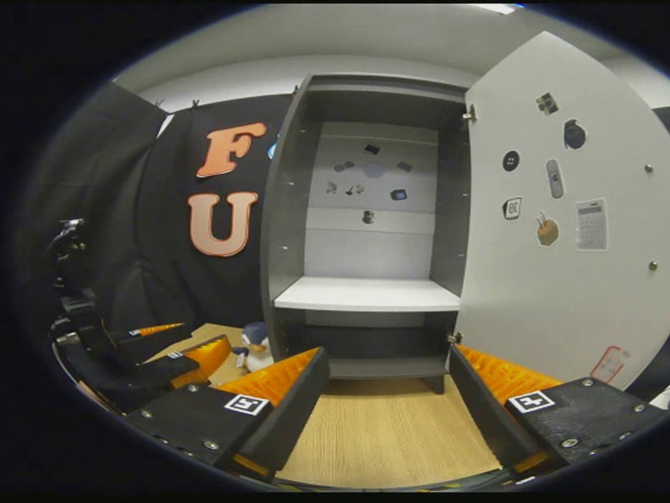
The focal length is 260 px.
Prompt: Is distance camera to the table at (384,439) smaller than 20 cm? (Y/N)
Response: N

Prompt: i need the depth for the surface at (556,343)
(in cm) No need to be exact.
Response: 17 cm

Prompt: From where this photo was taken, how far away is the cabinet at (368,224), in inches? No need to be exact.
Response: 30 in

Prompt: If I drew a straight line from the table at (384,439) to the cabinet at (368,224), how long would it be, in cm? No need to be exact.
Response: 65 cm

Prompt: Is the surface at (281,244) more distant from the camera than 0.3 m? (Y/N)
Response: Y

